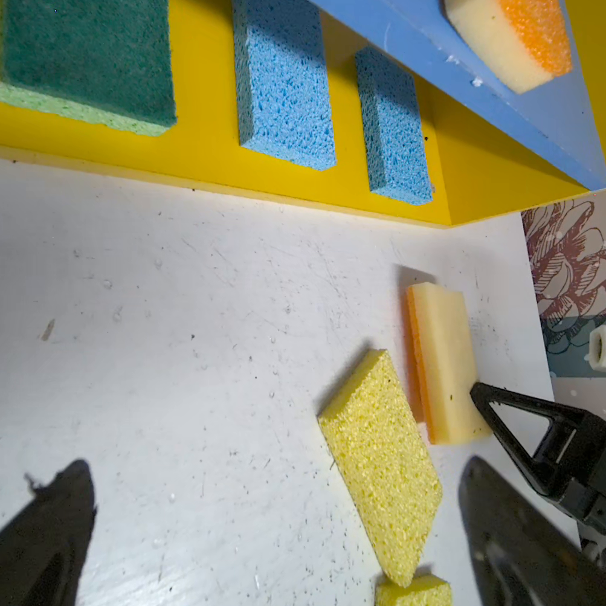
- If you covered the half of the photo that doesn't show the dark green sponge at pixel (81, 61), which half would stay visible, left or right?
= left
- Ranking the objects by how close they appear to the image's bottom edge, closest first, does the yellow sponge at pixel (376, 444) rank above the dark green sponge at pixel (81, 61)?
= yes
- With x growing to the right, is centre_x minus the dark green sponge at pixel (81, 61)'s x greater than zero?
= yes
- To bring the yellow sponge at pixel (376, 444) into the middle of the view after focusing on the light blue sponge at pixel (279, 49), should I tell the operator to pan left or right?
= right
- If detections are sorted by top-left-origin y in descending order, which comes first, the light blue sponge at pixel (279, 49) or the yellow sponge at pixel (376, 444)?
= the yellow sponge
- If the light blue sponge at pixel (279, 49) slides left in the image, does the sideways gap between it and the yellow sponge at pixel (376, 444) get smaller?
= no
